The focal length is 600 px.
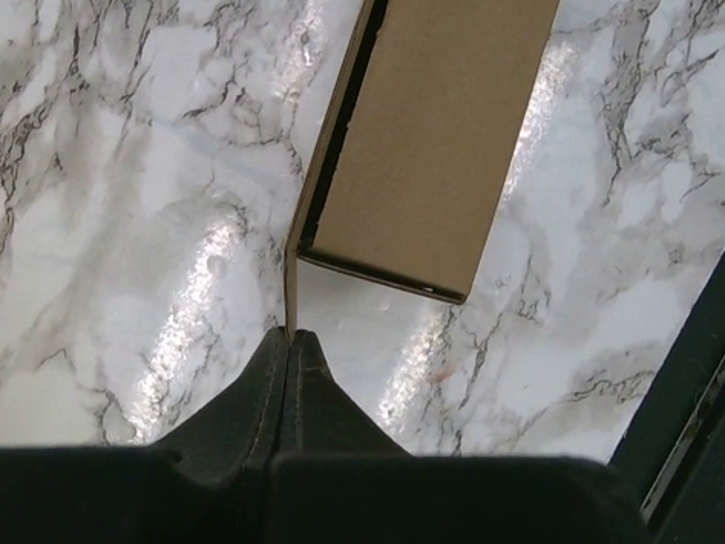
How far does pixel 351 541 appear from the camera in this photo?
0.102 ft

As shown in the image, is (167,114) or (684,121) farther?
(684,121)

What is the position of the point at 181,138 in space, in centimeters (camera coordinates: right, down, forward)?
(-7.9, -5.8, 25.7)

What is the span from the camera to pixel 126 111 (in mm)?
253

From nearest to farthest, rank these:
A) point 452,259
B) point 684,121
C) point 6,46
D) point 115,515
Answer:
point 115,515
point 452,259
point 6,46
point 684,121

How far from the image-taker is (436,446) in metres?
0.282

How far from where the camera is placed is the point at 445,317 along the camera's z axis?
10.87 inches

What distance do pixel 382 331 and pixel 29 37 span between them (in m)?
0.201

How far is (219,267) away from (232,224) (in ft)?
0.065

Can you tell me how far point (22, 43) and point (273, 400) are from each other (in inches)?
9.15

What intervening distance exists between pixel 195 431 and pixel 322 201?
0.299 ft

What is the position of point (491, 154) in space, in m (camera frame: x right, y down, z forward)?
(0.036, -0.034, 0.174)

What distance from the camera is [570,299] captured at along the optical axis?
0.923 ft

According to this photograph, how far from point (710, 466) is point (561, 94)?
7.47 inches

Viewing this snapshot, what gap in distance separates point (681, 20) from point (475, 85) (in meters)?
0.163

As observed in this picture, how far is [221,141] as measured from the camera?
259 mm

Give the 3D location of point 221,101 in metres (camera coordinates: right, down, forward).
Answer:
(-0.062, -0.074, 0.257)

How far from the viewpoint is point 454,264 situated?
0.575 ft

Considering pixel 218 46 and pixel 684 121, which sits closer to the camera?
pixel 218 46

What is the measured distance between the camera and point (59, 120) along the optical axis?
0.822ft

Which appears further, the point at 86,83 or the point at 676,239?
the point at 676,239

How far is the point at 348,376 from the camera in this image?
274 mm

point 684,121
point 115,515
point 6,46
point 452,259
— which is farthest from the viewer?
point 684,121
